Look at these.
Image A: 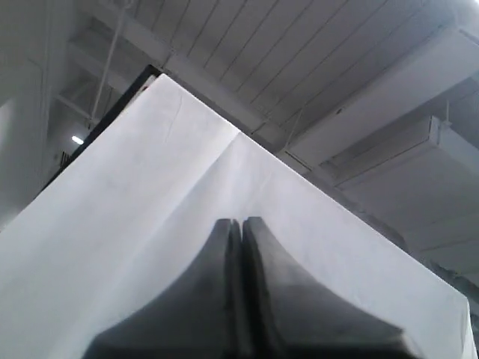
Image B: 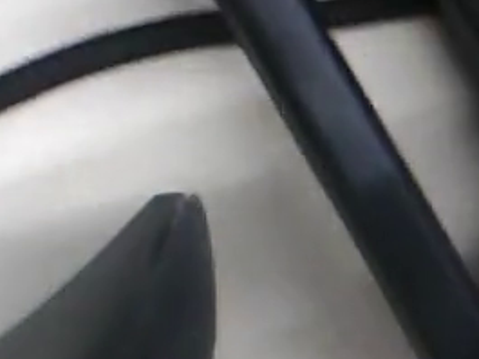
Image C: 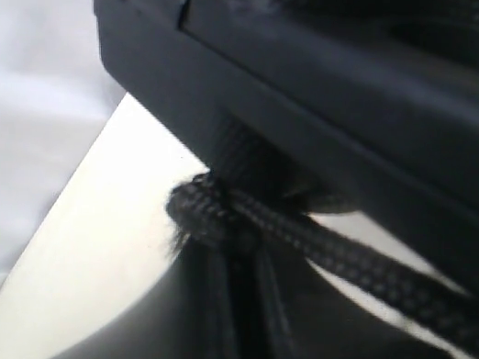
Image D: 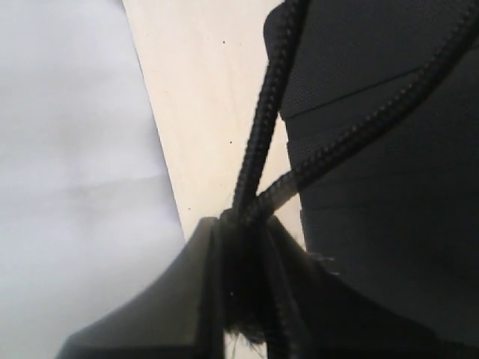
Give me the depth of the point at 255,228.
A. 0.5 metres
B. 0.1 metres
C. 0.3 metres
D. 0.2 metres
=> B
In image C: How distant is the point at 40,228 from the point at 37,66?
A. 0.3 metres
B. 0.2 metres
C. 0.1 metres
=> B
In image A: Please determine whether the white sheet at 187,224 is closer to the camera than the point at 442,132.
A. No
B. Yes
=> B
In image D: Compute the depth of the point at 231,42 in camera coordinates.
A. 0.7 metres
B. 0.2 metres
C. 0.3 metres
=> C
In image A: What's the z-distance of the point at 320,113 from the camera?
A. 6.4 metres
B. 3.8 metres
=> B
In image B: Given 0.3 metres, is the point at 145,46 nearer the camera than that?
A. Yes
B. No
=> A
